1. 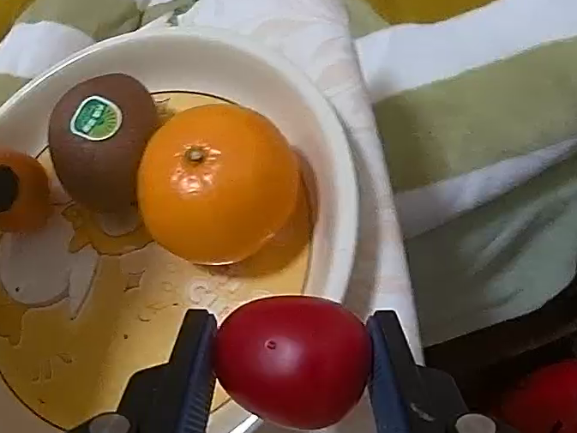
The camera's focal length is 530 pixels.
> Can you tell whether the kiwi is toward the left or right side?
left
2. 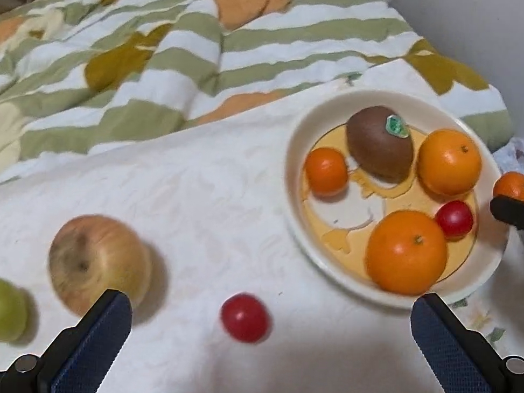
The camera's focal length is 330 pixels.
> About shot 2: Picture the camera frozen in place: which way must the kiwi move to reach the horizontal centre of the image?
left
